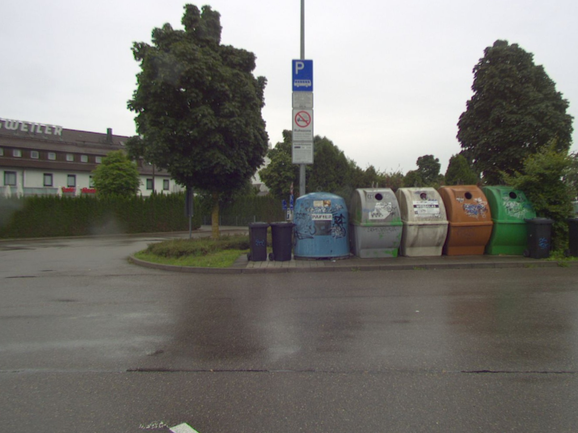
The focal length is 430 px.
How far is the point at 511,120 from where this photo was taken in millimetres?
13754

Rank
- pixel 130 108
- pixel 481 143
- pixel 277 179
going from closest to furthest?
pixel 130 108, pixel 481 143, pixel 277 179

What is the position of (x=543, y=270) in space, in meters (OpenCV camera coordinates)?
(5.27, 1.10, 8.80)

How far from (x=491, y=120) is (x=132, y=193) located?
2955 cm

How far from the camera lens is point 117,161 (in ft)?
120

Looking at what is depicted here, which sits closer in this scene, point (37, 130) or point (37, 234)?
point (37, 234)

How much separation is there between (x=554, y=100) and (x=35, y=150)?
5419 centimetres

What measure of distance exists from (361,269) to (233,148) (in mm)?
6291

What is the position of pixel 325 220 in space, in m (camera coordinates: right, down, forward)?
(0.88, 0.09, 10.26)

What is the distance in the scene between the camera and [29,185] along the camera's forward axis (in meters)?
51.1

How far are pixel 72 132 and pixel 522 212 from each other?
201ft

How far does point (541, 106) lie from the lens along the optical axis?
526 inches

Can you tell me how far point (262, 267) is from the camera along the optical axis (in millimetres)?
9617

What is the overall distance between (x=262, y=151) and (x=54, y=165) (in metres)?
47.6

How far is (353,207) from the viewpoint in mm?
11192

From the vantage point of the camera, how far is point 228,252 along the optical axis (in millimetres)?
12299

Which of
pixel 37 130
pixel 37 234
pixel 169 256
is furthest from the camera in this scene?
pixel 37 130

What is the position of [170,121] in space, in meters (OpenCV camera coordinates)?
(-3.32, -2.59, 12.24)

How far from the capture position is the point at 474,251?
1054 centimetres

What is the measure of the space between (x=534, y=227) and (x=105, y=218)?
100 feet

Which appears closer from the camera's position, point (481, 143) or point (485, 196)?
point (485, 196)

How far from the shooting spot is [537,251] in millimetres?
9755

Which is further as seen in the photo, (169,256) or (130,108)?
(130,108)
